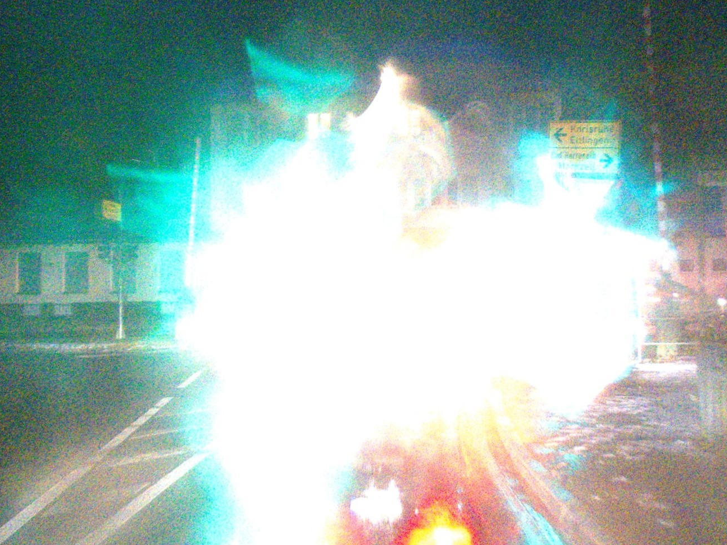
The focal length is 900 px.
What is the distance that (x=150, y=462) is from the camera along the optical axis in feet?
26.3

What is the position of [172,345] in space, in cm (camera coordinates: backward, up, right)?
(-2785, -215, -591)

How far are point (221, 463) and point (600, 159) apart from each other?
42.3 feet

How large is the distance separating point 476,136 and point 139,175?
3165 cm

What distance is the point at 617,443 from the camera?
27.4ft

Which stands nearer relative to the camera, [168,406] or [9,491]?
[9,491]

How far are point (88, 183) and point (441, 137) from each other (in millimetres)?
28909

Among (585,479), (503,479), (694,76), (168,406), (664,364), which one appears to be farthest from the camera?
(694,76)

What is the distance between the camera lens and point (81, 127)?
61.0 metres

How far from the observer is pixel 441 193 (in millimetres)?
41359

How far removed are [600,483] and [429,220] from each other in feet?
114

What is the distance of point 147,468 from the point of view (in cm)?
768

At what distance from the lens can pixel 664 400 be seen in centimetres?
1154

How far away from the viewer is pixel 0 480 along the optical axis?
7.32 m

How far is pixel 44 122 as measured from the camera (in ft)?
189

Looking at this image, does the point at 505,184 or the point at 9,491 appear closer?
the point at 9,491

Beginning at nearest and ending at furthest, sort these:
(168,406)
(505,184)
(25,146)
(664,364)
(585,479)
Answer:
(585,479)
(168,406)
(664,364)
(505,184)
(25,146)

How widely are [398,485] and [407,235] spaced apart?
32567 millimetres

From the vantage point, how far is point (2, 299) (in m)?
42.3

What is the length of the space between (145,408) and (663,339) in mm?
11614

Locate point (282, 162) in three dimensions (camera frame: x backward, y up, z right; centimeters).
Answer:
(-4219, 488, -379)

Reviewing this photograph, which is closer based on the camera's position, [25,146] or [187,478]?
[187,478]

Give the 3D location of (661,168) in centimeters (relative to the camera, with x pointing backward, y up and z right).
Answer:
(-1925, 211, 632)
